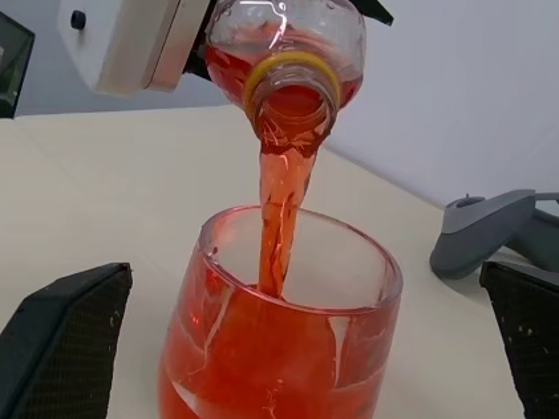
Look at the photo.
Question: Is pixel (x=39, y=145) or is pixel (x=177, y=3) the farther one from the camera? Answer in JSON.
Answer: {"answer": "pixel (x=39, y=145)"}

Question: Which of pixel (x=193, y=398) or pixel (x=49, y=288) is the shorter distance from the camera? Answer in JSON.
Answer: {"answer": "pixel (x=49, y=288)"}

Question: Estimate the distance between the camera and pixel (x=211, y=350). Report lengths in m. Roughly is fine. Answer in JSON.
Answer: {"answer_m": 0.15}

